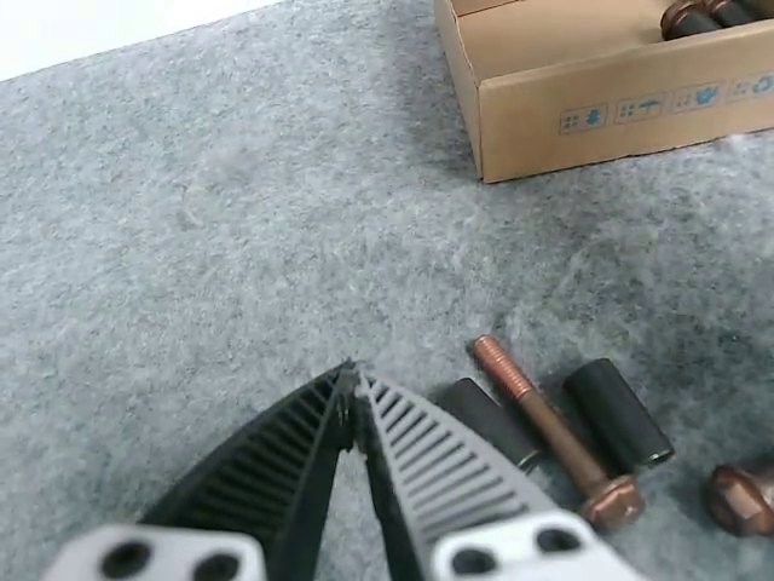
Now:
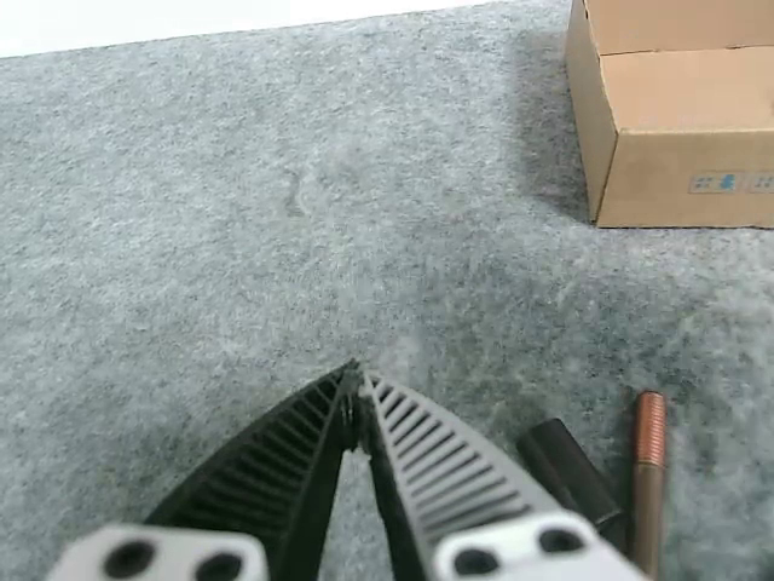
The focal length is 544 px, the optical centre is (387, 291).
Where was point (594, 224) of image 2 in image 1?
[482, 181]
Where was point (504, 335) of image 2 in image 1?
[410, 307]
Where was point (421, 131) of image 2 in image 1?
[306, 120]
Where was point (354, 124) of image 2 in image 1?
[239, 124]
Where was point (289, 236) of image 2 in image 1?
[185, 251]
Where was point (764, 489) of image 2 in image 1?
[665, 402]
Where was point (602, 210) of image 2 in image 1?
[485, 166]
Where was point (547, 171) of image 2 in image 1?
[433, 137]
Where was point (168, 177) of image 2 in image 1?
[56, 214]
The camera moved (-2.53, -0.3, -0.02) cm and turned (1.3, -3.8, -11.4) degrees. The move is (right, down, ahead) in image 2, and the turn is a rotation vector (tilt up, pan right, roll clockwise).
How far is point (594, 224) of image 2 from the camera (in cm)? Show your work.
Same point in image 1: (482, 181)
Lens distortion: small
Corrected for the turn = (482, 181) rotated by (-1.3, 3.8, 11.4) degrees = (538, 217)
Parallax in x = 538 - 594 = -56 px
Pixels from centre = 538 - 387 = 151 px
Depth = (focal length × move right - pixels from centre × move ahead) / parallax = (544 × (-2.53) - 151 × (-0.02)) / (-56) = (-1376.32 - (-3.02)) / (-56) = -1373.3 / (-56) = 24.5 cm
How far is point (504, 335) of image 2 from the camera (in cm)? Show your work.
Same point in image 1: (410, 307)
Lens distortion: small
Corrected for the turn = (410, 307) rotated by (-1.3, 3.8, 11.4) degrees = (441, 327)
Parallax in x = 441 - 504 = -63 px
Pixels from centre = 441 - 387 = 54 px
Depth = (focal length × move right - pixels from centre × move ahead) / parallax = (544 × (-2.53) - 54 × (-0.02)) / (-63) = (-1376.32 - (-1.08)) / (-63) = -1375.24 / (-63) = 21.8 cm
